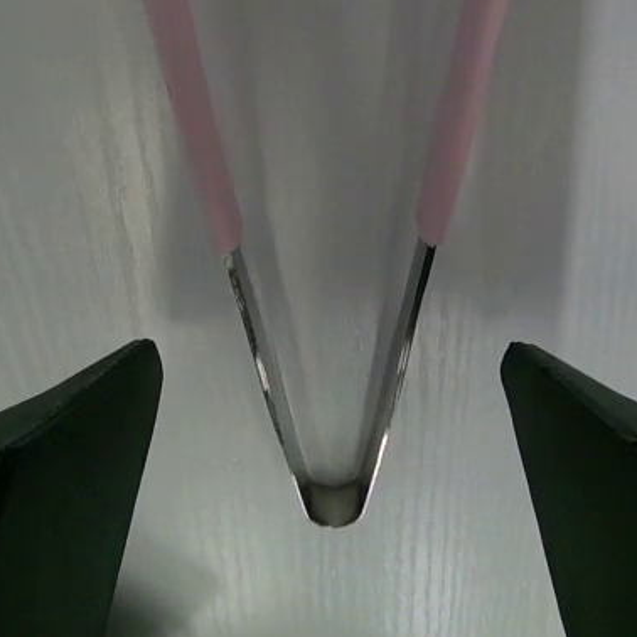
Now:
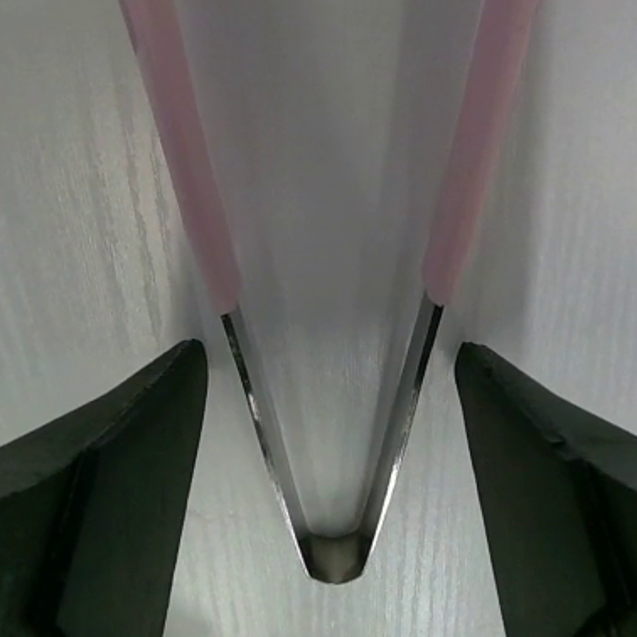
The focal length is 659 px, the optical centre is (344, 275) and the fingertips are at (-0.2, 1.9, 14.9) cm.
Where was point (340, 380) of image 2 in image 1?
[339, 329]
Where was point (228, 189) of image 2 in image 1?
[228, 137]
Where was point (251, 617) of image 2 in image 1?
[254, 566]
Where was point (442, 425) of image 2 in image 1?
[437, 377]
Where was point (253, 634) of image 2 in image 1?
[256, 583]
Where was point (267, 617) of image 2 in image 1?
[269, 566]
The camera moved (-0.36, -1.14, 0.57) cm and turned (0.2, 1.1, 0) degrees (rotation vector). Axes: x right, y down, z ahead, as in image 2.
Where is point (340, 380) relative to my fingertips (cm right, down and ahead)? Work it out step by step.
Match in image 1: (339, 329)
Lens distortion: small
Corrected for the turn = (339, 329) rotated by (-0.2, -1.1, 0) degrees = (326, 331)
Parallax in y = 331 − 380 = -49 px
Pixels from centre = 331 − 275 = 56 px
Depth = (focal length × move down − pixels from centre × move ahead) / parallax = (659 × (-1.14) − 56 × 0.57) / (-49) = (-751.26 − 31.92) / (-49) = -783.18 / (-49) = 16.0 cm
Right of the camera = (x − centre x) × depth / focal length = (340 − 344) × 16.0 / 659 = -0.1 cm
Down from the camera = (y − centre y) × depth / focal length = (380 − 275) × 16.0 / 659 = 2.5 cm
Offset = (right, down, depth) − fingertips = (-0.1, 2.5, 16.0) − (-0.2, 1.9, 14.9) = (0.1, 0.6, 1.1) cm
Between the fingers? maybe
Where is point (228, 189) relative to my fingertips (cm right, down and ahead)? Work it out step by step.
Match in image 1: (228, 137)
Lens distortion: small
Corrected for the turn = (228, 137) rotated by (-0.2, -1.1, 0) degrees = (215, 139)
Parallax in y = 139 − 189 = -50 px
Pixels from centre = 139 − 275 = -136 px
Depth = (focal length × move down − pixels from centre × move ahead) / parallax = (659 × (-1.14) − (-136) × 0.57) / (-50) = (-751.26 − (-77.52)) / (-50) = -673.74 / (-50) = 13.5 cm
Right of the camera = (x − centre x) × depth / focal length = (228 − 344) × 13.5 / 659 = -2.4 cm
Down from the camera = (y − centre y) × depth / focal length = (189 − 275) × 13.5 / 659 = -1.8 cm
Offset = (right, down, depth) − fingertips = (-2.4, -1.8, 13.5) − (-0.2, 1.9, 14.9) = (-2.2, -3.7, -1.4) cm
Between the fingers? no
